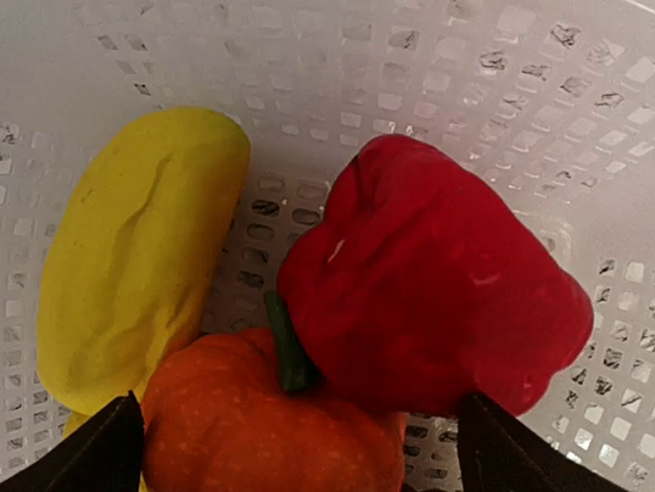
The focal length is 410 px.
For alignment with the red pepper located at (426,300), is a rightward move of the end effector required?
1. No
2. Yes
2
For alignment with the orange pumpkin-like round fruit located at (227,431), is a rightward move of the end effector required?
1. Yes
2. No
2
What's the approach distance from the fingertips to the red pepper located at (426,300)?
7mm
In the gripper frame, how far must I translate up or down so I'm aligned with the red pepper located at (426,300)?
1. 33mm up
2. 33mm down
1
